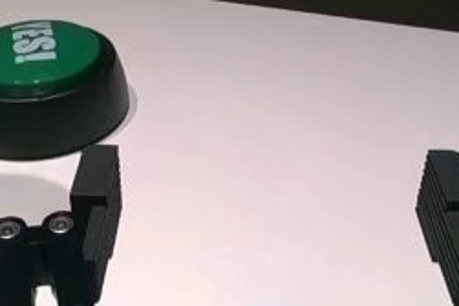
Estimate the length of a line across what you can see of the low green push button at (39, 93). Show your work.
Actual size ≈ 6.9 cm
Endpoints: (39, 21), (39, 158)
Size in the image = 158 - 21 = 137 px
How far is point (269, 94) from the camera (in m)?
0.38
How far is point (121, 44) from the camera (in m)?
0.43
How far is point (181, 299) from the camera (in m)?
0.26
